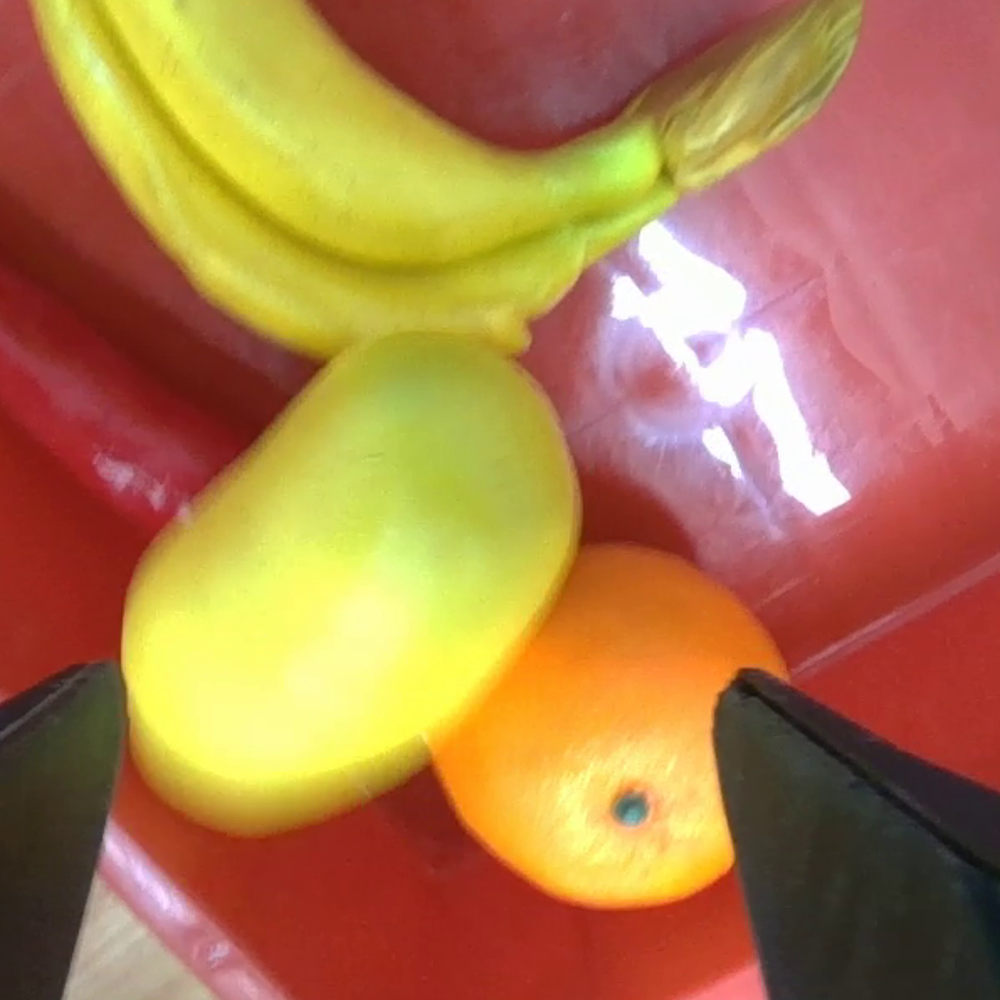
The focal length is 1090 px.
| the smooth yellow oval fruit near (342, 592) physical width | 2.4 in |
| the smooth yellow oval fruit near (342, 592) size along longest axis | 4.2 in |
| camera range to the orange | 8.0 in |
